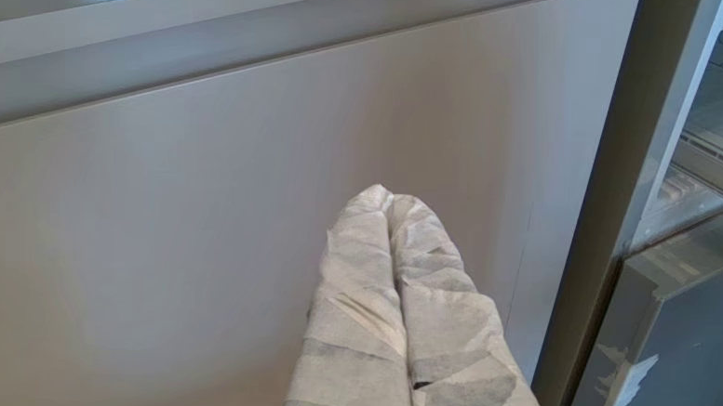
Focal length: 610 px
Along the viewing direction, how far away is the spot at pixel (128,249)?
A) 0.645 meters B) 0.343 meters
B) 0.343 meters
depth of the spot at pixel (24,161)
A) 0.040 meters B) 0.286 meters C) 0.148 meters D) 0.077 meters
B) 0.286 meters
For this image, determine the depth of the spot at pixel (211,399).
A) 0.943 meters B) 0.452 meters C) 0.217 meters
B) 0.452 meters
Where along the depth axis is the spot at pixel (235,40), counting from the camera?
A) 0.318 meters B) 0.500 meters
A) 0.318 meters
